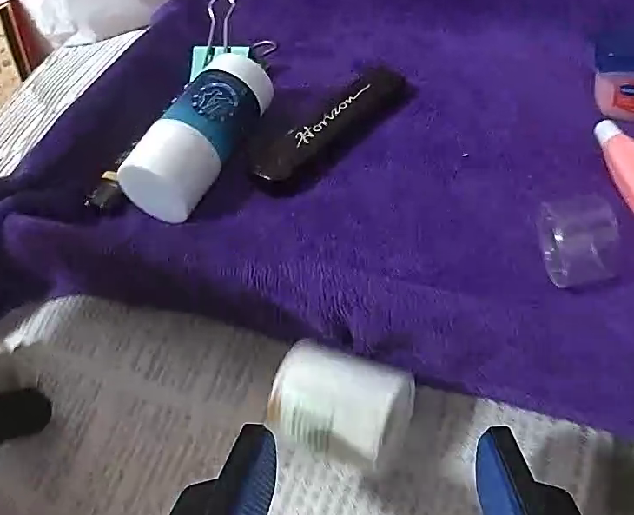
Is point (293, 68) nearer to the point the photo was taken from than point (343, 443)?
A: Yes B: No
B
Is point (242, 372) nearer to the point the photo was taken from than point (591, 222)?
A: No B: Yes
A
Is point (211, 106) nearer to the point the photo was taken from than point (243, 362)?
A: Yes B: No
B
